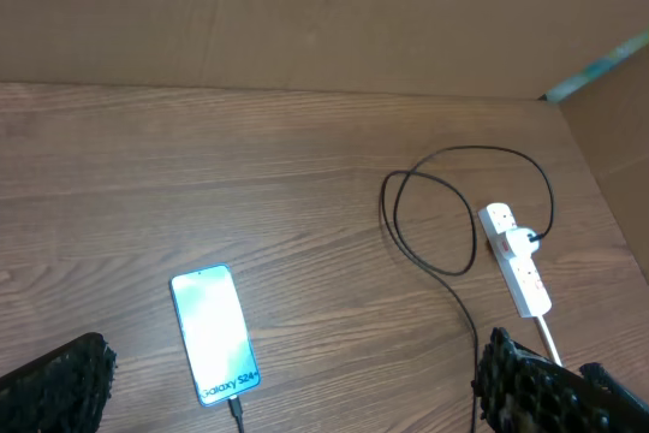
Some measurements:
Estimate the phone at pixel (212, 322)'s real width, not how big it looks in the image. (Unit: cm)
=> 7.6 cm
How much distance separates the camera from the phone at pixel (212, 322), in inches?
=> 19.0 in
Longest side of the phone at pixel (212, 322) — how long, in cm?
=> 15.6 cm
